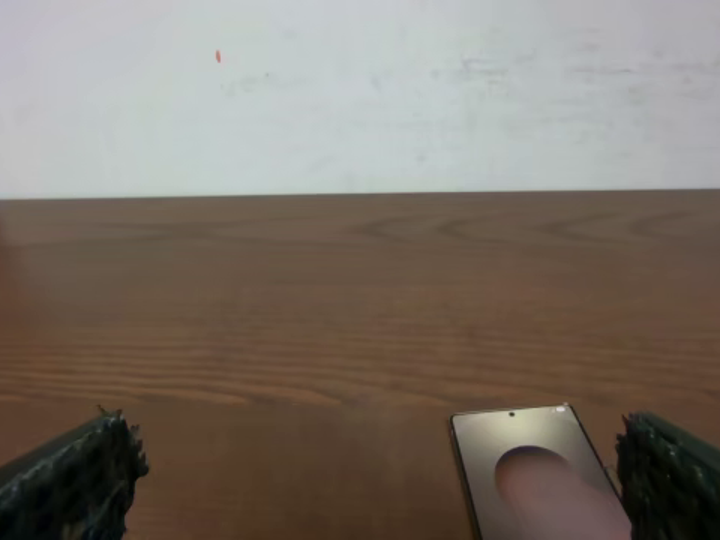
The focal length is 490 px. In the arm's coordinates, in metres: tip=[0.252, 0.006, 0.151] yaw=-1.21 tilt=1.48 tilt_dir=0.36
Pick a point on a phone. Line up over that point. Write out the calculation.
Phone: at (539, 489)
Going straight down, the gripper lands: below the picture
Gap right in the picture ≈ 0.091 m
Gap up in the picture ≈ 0.100 m
Picture right, in the arm's axes = (cos(yaw), sin(yaw)) = (cos(-1.21), sin(-1.21)) = (0.353, -0.936)
Picture up, in the arm's axes = (-sin(yaw), cos(yaw)) = (0.936, 0.353)
Move = gap right · picture right + gap up · picture up = 0.091 · (0.353, -0.936) + 0.100 · (0.936, 0.353) = (0.126, -0.050) m
Goal = tip + move = (0.252, 0.006) + (0.126, -0.050) = (0.378, -0.044) m
Distance to move = √(0.126² + (-0.050)²) = 0.136 m
Lined up to begin with (within 0.02 m)? 0.136 ≥ 0.02, so no
